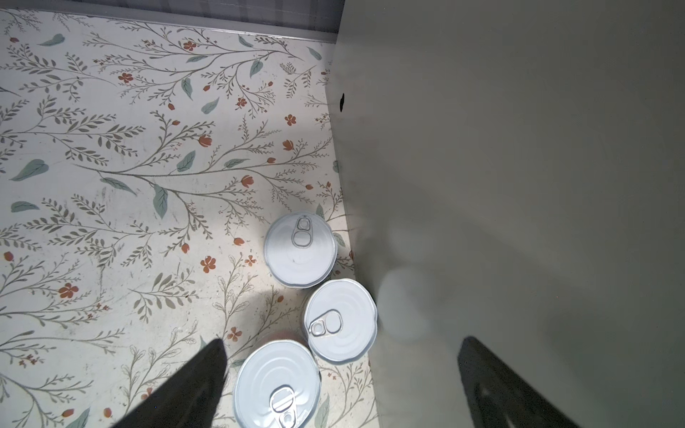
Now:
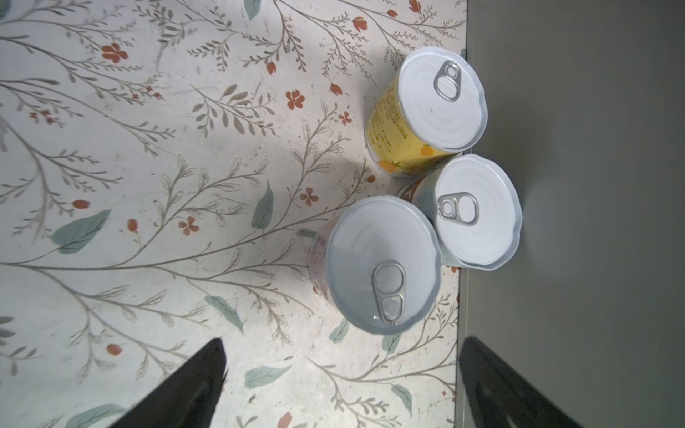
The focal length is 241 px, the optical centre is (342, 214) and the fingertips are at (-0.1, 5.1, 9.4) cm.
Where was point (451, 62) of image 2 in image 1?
[302, 217]
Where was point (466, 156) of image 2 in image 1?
[326, 282]
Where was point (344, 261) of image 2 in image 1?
[248, 397]
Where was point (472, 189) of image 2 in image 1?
[336, 304]
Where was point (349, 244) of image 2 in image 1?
[250, 384]
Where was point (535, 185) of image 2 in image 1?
[382, 284]
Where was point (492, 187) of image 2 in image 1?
[352, 295]
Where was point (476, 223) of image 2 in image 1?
[342, 329]
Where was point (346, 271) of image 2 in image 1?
[250, 404]
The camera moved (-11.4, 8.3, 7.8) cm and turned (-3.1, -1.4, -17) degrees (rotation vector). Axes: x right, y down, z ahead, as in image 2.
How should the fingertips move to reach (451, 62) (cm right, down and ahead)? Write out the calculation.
Match in image 1: (302, 217)
Lens distortion: small
Without the rotation = (302, 217) rotated by (3.1, 1.4, 17) degrees = (311, 193)
Shift in x = 311 - 451 = -140 px
Pixels from centre = 311 - 342 = -31 px
Depth = (focal length * move right - pixels from centre * move ahead) / shift = (241 * (-11.4) - (-31) * 7.8) / (-140) = (-2747.4 - (-241.8)) / (-140) = -2505.6 / (-140) = 17.9 cm
Right of the camera ≈ 8.1 cm
Down from the camera ≈ -10.6 cm
From the fingertips = (right, down, depth) - fingertips = (8.1, -10.6, 17.9) - (-0.1, 5.1, 9.4) = (8.2, -15.7, 8.5) cm
Between the fingers? no
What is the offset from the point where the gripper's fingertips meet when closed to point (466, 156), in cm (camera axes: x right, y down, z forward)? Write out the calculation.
Match in image 1: (326, 282)
Lens distortion: small
Without the rotation = (326, 282) rotated by (3.1, 1.4, 17) degrees = (315, 262)
Shift in x = 315 - 466 = -151 px
Pixels from centre = 315 - 342 = -27 px
Depth = (focal length * move right - pixels from centre * move ahead) / shift = (241 * (-11.4) - (-27) * 7.8) / (-151) = (-2747.4 - (-210.6)) / (-151) = -2536.8 / (-151) = 16.8 cm
Right of the camera ≈ 8.6 cm
Down from the camera ≈ -3.8 cm
From the fingertips = (right, down, depth) - fingertips = (8.6, -3.8, 16.8) - (-0.1, 5.1, 9.4) = (8.7, -8.9, 7.4) cm
Between the fingers? no
